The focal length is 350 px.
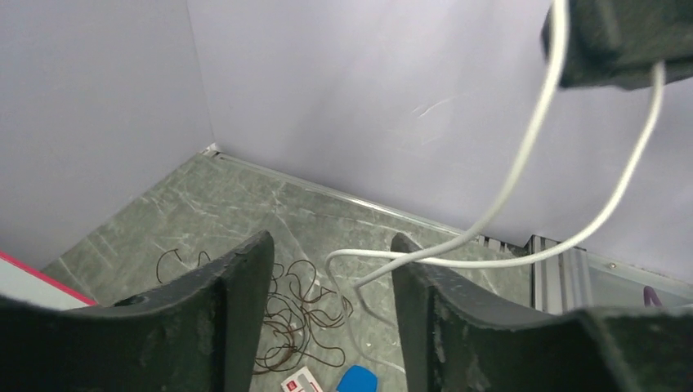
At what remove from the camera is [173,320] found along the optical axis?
6.3 cm

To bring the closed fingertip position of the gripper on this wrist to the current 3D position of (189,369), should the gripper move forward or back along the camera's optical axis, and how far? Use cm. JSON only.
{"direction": "back", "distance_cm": 8.0}

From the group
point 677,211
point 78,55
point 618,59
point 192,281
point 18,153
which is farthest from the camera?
point 677,211

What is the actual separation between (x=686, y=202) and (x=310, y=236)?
58.4 cm

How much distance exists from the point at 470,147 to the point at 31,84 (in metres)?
0.64

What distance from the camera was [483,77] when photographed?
1.713ft

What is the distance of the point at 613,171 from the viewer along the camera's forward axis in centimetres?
53.6

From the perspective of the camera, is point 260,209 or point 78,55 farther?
point 260,209

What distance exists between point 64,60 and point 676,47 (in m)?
0.63

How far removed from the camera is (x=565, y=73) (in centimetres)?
6.8

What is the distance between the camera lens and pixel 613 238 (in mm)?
603

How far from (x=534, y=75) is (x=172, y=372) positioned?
0.56m

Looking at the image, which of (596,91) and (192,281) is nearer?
(192,281)

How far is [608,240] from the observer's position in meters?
0.61

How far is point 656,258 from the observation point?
23.48 inches

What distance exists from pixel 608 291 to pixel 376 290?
38.7cm

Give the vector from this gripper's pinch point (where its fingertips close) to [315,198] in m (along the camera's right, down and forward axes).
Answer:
(-0.052, -0.018, 0.545)

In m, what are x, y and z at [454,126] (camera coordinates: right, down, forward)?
(0.182, -0.119, 0.585)

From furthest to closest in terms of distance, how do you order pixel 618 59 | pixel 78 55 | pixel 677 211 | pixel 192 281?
pixel 677 211 > pixel 78 55 > pixel 192 281 > pixel 618 59

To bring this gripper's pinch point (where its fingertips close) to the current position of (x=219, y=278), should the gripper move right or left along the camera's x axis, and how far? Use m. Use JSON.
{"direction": "left", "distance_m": 0.027}

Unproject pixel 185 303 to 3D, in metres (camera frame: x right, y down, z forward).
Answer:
(-0.034, 0.022, 0.075)

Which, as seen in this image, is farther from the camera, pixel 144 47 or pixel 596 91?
pixel 144 47

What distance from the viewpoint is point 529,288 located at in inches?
22.40

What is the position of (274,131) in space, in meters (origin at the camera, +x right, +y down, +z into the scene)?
(-0.148, -0.138, 0.733)

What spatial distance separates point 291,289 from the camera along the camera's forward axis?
1.741 feet

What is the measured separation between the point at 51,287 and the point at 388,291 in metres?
0.43

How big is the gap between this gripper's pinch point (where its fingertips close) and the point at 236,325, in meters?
0.06
